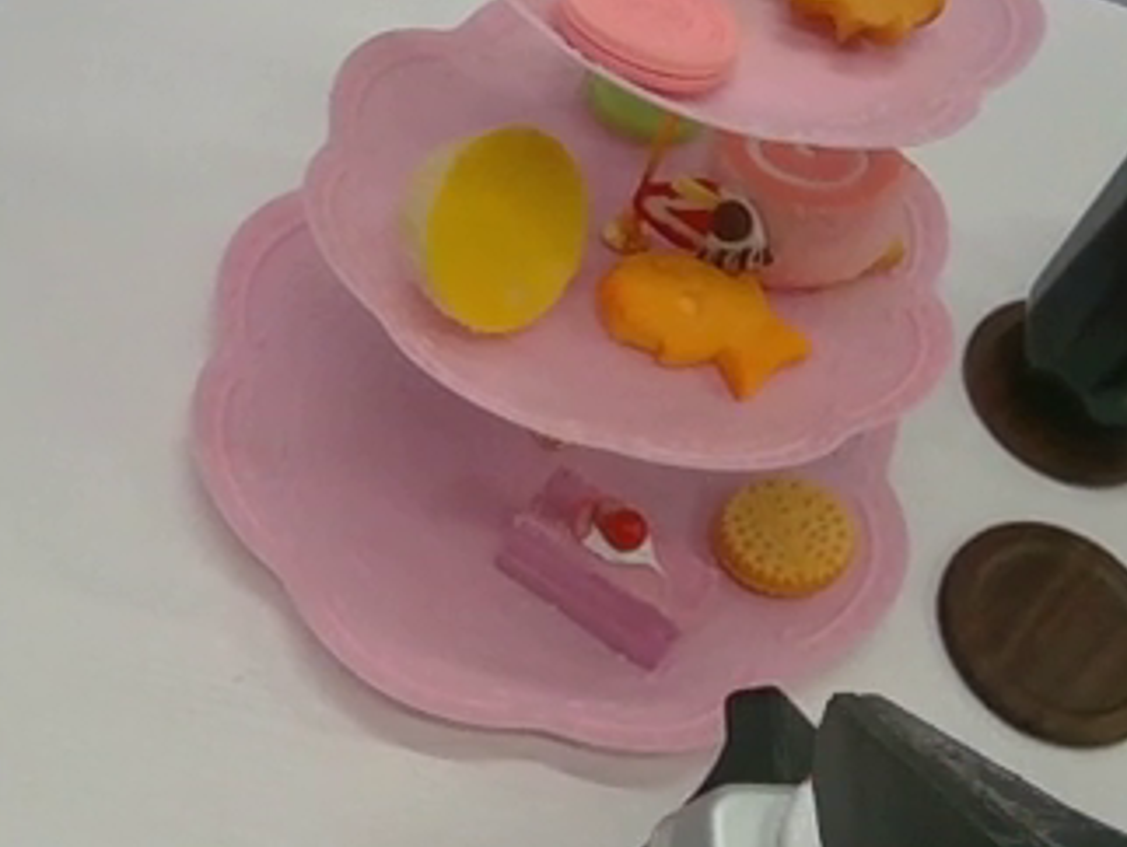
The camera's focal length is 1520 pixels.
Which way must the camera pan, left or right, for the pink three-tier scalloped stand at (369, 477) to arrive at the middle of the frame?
left

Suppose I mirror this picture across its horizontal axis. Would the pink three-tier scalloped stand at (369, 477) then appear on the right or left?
left

